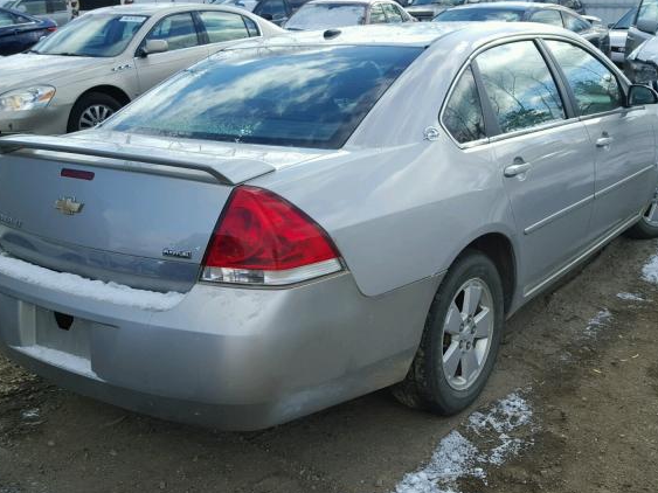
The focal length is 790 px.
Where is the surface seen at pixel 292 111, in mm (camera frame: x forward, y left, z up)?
(3235, 148, 551)

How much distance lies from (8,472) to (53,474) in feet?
0.58

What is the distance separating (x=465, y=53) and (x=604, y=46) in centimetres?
1106

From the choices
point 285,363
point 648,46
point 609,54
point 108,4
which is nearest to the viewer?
point 285,363

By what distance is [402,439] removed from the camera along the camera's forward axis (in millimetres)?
3164

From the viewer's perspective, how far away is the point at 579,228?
13.5 feet

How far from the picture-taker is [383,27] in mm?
4073

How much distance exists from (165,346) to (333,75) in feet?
4.88

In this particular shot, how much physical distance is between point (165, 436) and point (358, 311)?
1102 mm

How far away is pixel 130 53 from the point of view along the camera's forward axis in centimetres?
880

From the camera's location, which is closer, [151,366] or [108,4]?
[151,366]

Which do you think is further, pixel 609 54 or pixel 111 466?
pixel 609 54

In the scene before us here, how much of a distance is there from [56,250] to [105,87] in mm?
6122

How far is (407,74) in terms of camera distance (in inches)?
128

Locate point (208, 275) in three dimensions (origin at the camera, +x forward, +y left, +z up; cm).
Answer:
(250, 38, -9)

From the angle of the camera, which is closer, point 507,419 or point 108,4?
point 507,419

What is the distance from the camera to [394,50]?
3.48 meters

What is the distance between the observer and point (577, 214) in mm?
4039

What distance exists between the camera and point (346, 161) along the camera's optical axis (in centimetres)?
281

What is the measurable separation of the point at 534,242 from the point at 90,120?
604 centimetres

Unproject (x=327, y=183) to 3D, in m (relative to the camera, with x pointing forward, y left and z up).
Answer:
(2.68, 0.00, 0.21)

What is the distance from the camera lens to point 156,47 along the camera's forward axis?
857cm

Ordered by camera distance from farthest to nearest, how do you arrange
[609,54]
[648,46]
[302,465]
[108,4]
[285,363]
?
[108,4] > [609,54] > [648,46] > [302,465] > [285,363]
